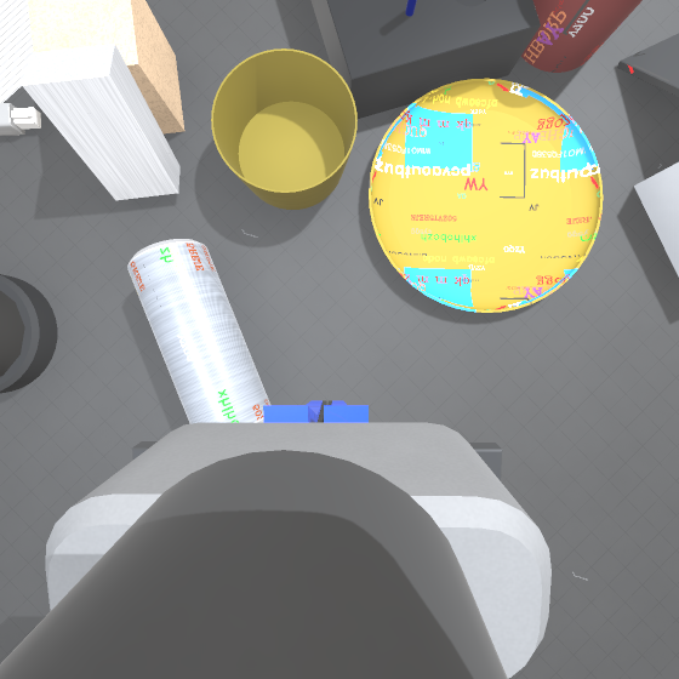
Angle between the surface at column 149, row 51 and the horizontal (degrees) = 90
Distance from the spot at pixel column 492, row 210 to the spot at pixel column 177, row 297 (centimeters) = 23.8
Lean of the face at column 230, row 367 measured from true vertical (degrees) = 49
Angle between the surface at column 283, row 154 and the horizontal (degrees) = 0
